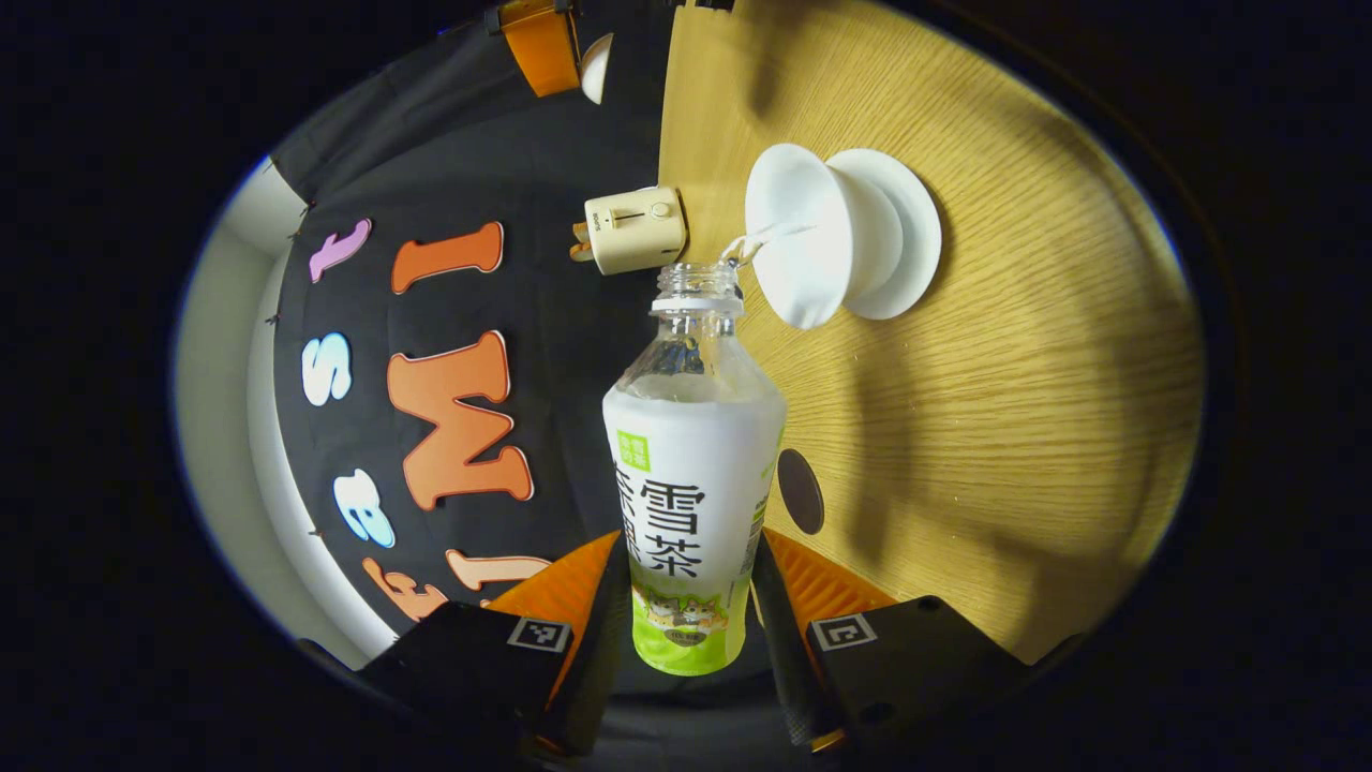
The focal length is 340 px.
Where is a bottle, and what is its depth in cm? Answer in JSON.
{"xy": [692, 405], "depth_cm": 8.4}
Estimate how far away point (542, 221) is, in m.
0.570
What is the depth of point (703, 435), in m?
0.083
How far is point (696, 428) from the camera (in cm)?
8.3
